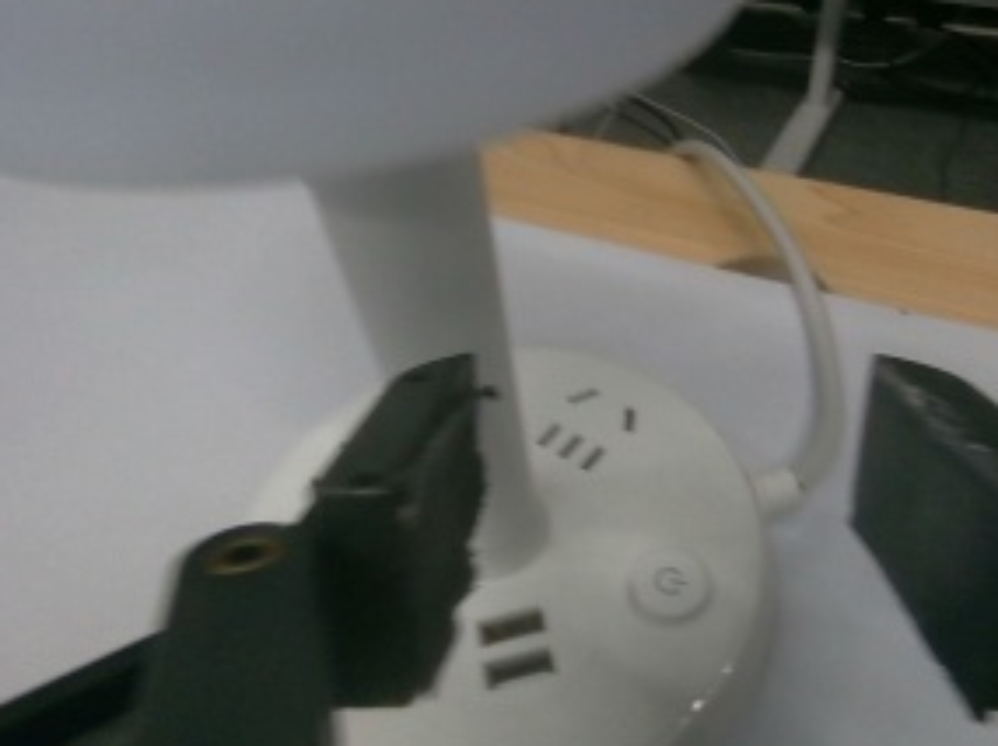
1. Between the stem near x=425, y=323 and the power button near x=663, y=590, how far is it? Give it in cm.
7.6 centimetres
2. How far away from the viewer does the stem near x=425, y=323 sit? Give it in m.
0.112 metres
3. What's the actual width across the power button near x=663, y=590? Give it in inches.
0.6 inches
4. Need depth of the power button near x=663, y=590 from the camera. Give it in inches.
6.0 inches
